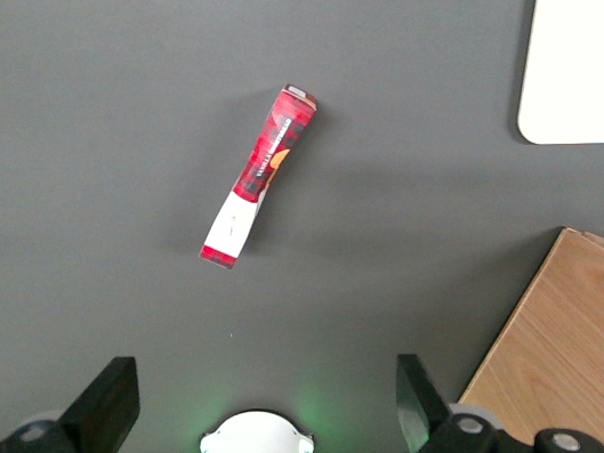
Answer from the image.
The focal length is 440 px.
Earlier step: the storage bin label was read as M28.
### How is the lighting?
The light is soft and somewhat dim, with diffuse shadows and a faint green glow near the bottom.

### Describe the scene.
A long red and white package lies at an angle on a plain grey surface. A white object with rounded corners is partly visible at the top right, and a wooden piece is at the right edge. Two dark gripper fingers and a white rounded part show along the bottom.

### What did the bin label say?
M28

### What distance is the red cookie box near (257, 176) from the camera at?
479 mm.

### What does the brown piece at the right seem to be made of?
Wood or wood-look board

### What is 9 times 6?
9 times 6 is 54.

